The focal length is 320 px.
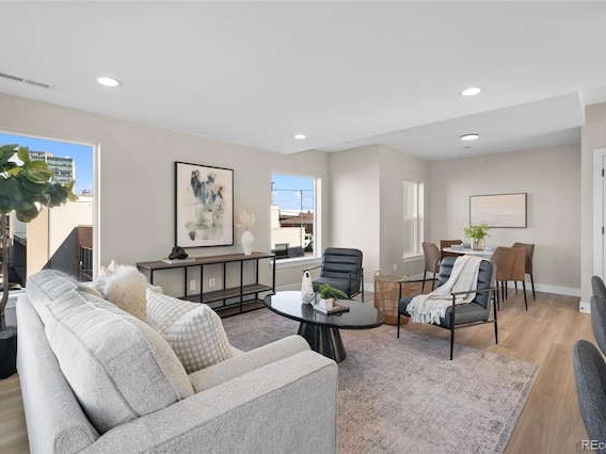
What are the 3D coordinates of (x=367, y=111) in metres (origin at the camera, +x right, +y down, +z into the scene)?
(0.66, -1.17, 3.23)

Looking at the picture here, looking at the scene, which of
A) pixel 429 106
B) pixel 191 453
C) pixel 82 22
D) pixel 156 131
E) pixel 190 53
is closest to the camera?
pixel 191 453

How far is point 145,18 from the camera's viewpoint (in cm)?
178

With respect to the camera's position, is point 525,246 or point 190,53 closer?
point 190,53

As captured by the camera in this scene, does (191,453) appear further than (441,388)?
No

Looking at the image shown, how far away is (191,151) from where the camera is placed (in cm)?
416

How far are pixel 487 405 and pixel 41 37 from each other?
12.1 ft

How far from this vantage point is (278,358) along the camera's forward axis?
1410 millimetres

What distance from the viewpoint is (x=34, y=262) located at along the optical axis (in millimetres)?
3188

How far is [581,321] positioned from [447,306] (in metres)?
2.28

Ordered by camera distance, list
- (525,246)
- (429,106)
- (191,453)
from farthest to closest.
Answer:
(525,246), (429,106), (191,453)

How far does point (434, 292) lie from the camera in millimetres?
3426

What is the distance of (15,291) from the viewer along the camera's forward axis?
3.08 metres

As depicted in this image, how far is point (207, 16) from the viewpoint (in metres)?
1.77

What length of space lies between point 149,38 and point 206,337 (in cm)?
180

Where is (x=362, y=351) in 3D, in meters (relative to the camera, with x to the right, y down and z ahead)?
(0.57, 1.18, 3.04)

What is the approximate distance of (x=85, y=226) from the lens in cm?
348

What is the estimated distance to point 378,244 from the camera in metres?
5.36

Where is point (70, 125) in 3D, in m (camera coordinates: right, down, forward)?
(-2.31, -1.01, 3.24)

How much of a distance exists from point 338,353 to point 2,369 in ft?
8.80

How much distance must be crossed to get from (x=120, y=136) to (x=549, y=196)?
6465mm

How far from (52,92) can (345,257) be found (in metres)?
3.65

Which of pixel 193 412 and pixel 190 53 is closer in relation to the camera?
pixel 193 412
